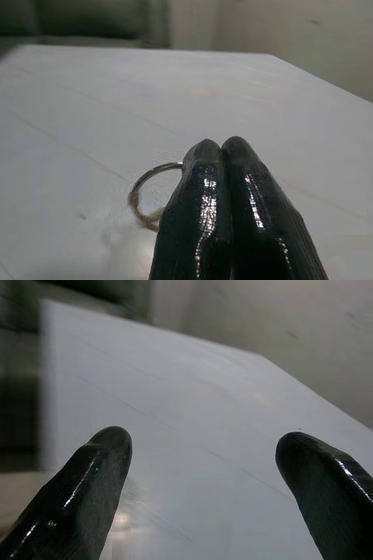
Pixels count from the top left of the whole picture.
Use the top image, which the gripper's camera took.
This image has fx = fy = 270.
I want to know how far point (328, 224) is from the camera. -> 22.4 centimetres.
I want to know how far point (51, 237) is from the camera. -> 19.0 centimetres.
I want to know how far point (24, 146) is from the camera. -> 29.0 centimetres.
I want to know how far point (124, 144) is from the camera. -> 31.3 centimetres.
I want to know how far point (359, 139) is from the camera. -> 38.6 centimetres.
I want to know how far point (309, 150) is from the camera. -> 34.1 centimetres.
